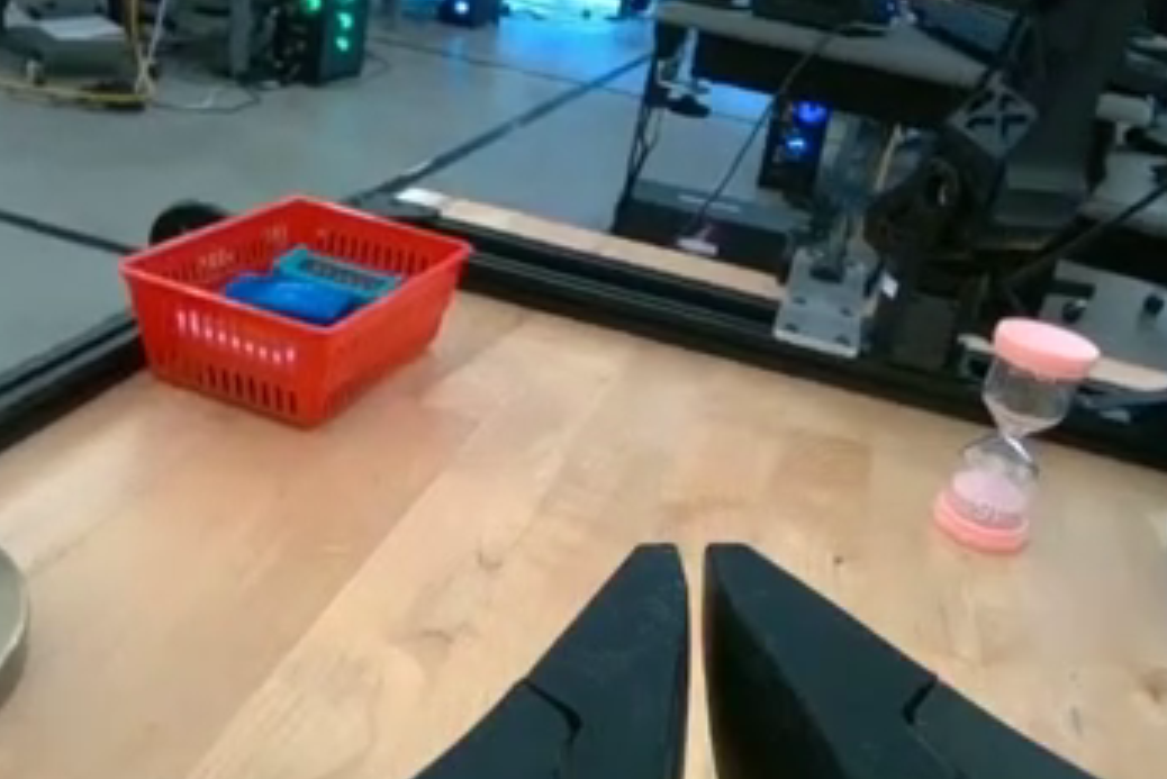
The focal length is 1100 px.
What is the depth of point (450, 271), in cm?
55.9
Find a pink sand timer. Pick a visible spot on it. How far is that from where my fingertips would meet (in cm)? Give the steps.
Where the fingertips would meet: at (687, 580), depth ≈ 11.0 cm
Pink sand timer: at (1043, 355), depth ≈ 46.4 cm
Forward = object depth − fingertip depth = 46.4 − 11.0 = 35.4 cm
Right of the fingertips ≈ 18.5 cm
Down from the fingertips ≈ -3.4 cm
Total distance = √(forward² + right² + down²) = √(35.4² + 18.5² + (-3.4)²) = 40.1 cm
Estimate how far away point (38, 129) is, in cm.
348.4
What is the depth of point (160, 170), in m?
3.343
